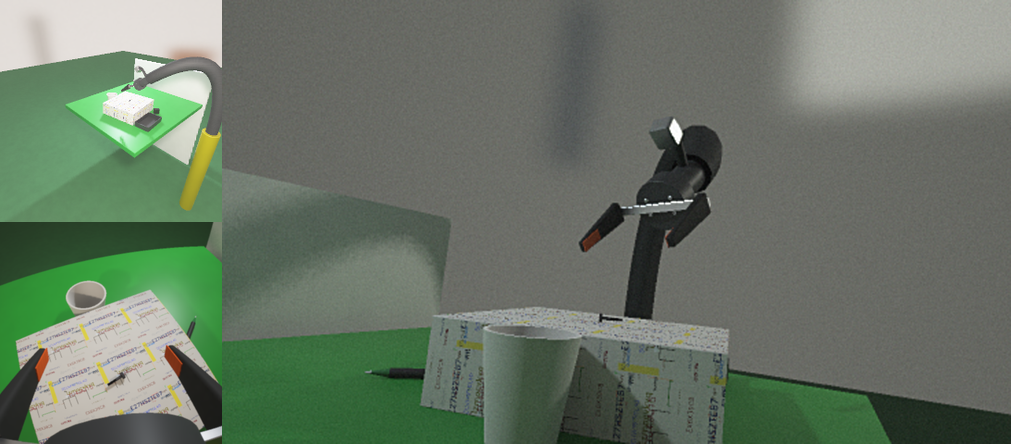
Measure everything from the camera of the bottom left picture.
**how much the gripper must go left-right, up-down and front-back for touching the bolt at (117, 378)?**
0.017 m right; 0.062 m down; 0.045 m forward

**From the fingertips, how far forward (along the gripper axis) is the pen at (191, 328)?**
0.174 m

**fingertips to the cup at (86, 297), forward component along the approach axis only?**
0.224 m

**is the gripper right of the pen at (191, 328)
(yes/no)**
no

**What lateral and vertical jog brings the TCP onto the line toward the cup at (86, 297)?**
0.030 m left; 0.009 m up

